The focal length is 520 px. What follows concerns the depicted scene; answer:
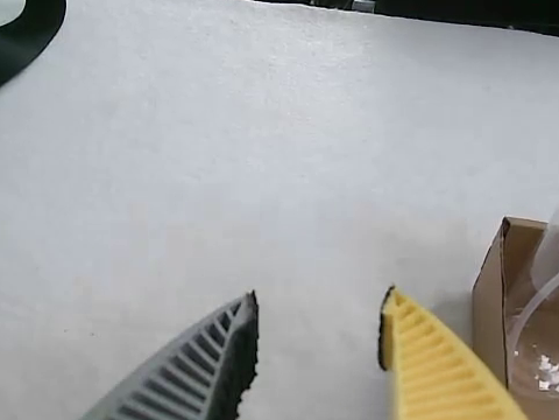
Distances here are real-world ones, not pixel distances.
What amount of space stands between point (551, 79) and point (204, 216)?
0.949 ft

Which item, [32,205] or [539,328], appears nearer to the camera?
[539,328]

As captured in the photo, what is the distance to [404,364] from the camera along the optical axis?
11.3 centimetres

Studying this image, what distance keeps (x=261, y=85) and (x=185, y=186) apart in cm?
11.4

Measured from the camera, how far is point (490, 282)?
0.225 meters

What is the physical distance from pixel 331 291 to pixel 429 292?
0.051 metres

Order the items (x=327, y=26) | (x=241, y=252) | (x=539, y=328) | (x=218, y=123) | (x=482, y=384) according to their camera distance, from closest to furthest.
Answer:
(x=482, y=384)
(x=539, y=328)
(x=241, y=252)
(x=218, y=123)
(x=327, y=26)

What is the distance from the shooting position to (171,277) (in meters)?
0.278

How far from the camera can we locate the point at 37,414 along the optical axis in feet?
0.755

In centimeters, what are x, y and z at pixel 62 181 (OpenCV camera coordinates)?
(-13.2, -1.7, 32.5)

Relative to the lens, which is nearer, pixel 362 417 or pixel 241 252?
pixel 362 417

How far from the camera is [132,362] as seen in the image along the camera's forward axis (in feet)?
0.806

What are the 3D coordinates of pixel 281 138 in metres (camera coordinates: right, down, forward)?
(0.001, -0.048, 0.353)

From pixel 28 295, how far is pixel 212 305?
0.092 m

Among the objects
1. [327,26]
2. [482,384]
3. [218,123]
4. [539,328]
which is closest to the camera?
[482,384]

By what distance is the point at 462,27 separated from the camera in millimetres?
451

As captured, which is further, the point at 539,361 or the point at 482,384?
the point at 539,361

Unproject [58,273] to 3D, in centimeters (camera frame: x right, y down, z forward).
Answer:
(-11.5, 3.3, 27.9)

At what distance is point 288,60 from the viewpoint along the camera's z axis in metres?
0.416

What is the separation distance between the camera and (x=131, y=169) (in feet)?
1.088

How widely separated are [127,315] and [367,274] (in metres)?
0.124

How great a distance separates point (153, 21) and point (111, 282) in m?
0.268

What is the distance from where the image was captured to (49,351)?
25.0 cm
